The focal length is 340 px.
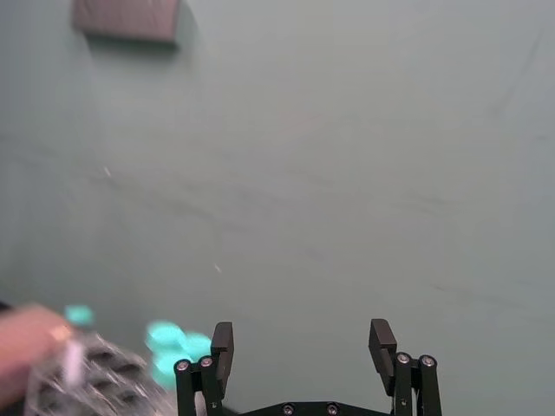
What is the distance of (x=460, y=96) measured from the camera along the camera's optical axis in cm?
56.2

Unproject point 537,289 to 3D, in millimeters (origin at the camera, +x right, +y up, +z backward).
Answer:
(425, -131, -553)

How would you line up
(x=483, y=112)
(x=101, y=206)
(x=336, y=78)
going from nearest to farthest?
1. (x=483, y=112)
2. (x=336, y=78)
3. (x=101, y=206)

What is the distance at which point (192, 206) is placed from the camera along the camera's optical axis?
73.0 cm

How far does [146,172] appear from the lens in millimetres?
759

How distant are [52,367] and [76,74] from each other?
70.6 centimetres

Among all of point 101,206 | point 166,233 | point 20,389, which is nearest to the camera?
point 20,389

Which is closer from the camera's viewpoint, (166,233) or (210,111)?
(210,111)

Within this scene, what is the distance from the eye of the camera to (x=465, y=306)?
1.924 ft

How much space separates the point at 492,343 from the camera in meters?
0.578

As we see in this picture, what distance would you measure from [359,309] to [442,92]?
0.411 meters

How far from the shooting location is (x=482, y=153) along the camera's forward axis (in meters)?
0.559

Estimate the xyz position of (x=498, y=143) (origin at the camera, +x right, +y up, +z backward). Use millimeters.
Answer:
(360, 107, -552)

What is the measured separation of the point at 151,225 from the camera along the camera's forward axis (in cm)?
76.6

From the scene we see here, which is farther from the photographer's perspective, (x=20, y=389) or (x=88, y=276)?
(x=88, y=276)

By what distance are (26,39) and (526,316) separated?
4.018 ft

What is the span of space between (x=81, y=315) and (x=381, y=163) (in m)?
0.505

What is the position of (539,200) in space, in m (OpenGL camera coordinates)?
(0.420, 0.013, -0.541)

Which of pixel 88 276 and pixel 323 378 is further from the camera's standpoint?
pixel 88 276

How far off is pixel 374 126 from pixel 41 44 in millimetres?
818

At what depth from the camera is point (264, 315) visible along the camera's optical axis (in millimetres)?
699

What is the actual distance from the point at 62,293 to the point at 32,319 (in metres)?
0.514

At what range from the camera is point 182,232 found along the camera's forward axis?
74.2cm
